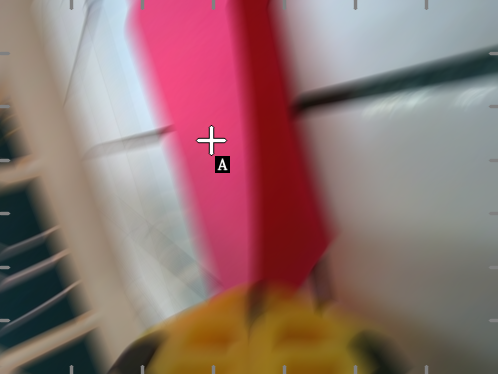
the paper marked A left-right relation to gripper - left
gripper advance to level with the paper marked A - 4.5 cm
